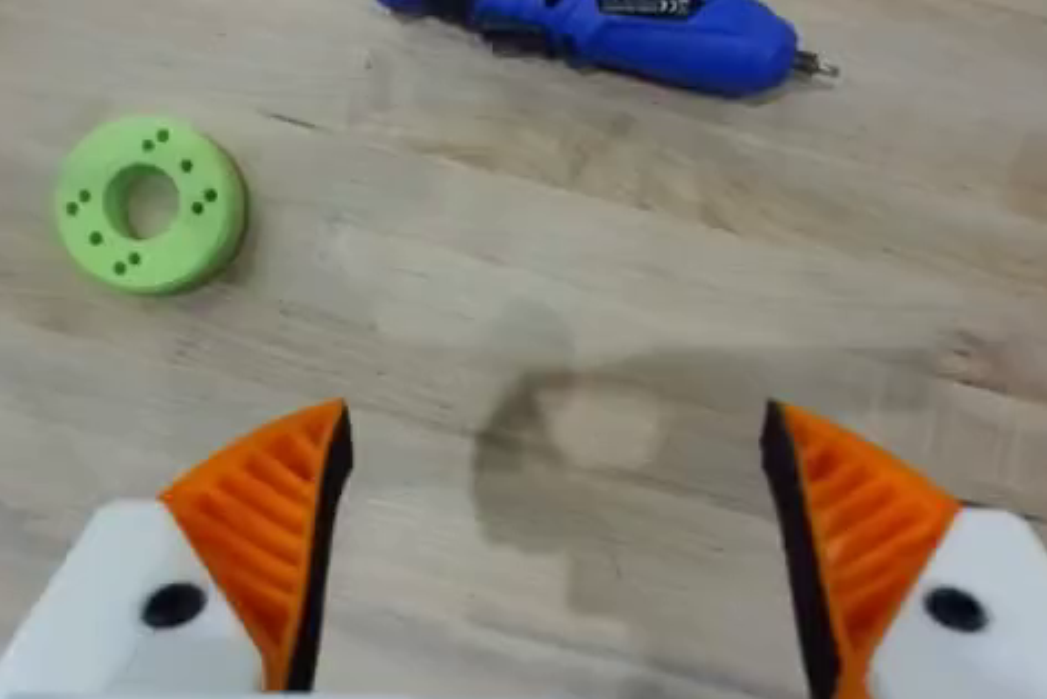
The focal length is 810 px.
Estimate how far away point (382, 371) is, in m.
0.420
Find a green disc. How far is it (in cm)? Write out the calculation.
Location: (138, 145)
Edges: (56, 205), (245, 205)
Span in pixels = 245 - 56 = 189 px
Real span ≈ 9.2 cm
Depth = focal length · real span / span in pixels = 810 · 9.2 / 189 = 39.4 cm
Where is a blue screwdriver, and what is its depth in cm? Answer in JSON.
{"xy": [710, 45], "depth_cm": 38.0}
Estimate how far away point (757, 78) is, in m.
0.389
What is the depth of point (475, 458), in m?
0.419
